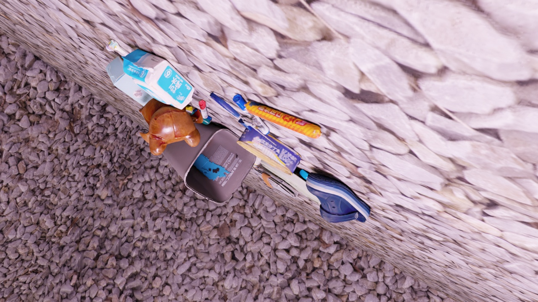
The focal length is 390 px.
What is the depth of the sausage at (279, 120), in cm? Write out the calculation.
Edge pixels: (245, 104), (321, 134)
True size across the line of sight: about 13.4 cm
Size in pixels = sqrt((321 - 245)^2 + (134 - 104)^2) = 82 px
Depth = focal length * true size / size in pixels = 390 * 13.4 / 82 = 63.7 cm
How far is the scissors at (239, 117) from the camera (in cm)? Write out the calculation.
Edge pixels: (209, 95), (266, 136)
True size across the line of sight: about 13.9 cm
Size in pixels = sqrt((266 - 209)^2 + (136 - 95)^2) = 70 px
Depth = focal length * true size / size in pixels = 390 * 13.9 / 70 = 77.4 cm
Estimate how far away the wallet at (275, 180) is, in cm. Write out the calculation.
Edge pixels: (253, 167), (296, 196)
True size across the line of sight: about 16.3 cm
Size in pixels = sqrt((296 - 253)^2 + (196 - 167)^2) = 52 px
Depth = focal length * true size / size in pixels = 390 * 16.3 / 52 = 122.2 cm
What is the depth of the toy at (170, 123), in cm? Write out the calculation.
Edge pixels: (140, 133), (200, 134)
True size across the line of sight: about 13.7 cm
Size in pixels = sqrt((200 - 140)^2 + (134 - 133)^2) = 60 px
Depth = focal length * true size / size in pixels = 390 * 13.7 / 60 = 89.0 cm
